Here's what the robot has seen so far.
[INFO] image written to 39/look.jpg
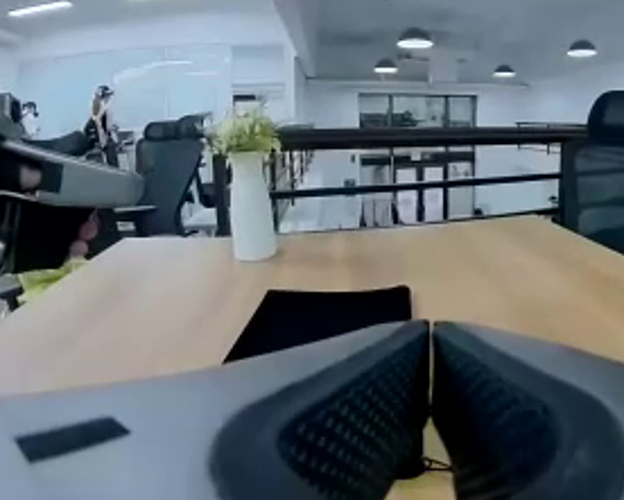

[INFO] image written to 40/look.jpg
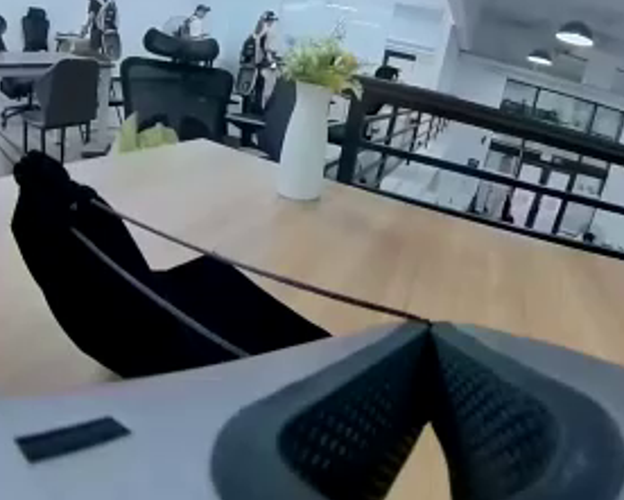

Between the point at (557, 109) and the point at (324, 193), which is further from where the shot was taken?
the point at (557, 109)

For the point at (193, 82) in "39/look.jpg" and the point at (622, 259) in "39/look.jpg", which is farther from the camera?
the point at (193, 82) in "39/look.jpg"

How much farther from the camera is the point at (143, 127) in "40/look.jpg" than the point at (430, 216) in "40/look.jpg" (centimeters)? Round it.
approximately 72 cm

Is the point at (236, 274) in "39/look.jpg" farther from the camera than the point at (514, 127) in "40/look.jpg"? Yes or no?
no

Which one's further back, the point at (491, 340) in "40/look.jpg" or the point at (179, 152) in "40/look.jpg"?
the point at (179, 152) in "40/look.jpg"

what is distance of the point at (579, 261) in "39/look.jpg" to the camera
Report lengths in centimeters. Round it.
approximately 57 cm

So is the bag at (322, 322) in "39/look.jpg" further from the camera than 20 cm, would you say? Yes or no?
yes

